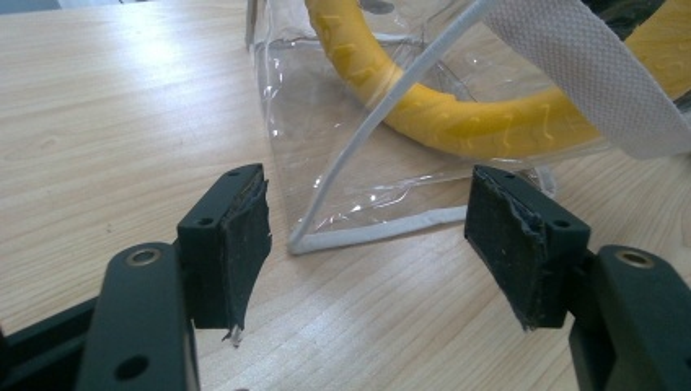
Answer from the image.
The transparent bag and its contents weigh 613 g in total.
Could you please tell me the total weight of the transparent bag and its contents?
The transparent bag and its contents weigh 613 g in total.
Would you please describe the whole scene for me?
A clear plastic bag with pale piping and a light woven strap rests on a surface with a light wood grain. A thick, curved yellow object is visible inside the bag. In the foreground, the two dark jaws of a gripper are spread apart.
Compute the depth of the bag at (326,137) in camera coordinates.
278 millimeters.
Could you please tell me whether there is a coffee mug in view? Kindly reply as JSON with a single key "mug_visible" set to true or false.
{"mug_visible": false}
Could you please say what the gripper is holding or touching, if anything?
Nothing; its jaws are open.
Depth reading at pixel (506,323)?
200 millimeters.
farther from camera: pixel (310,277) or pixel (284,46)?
Pixel (284,46).
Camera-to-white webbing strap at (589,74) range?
141 millimeters.
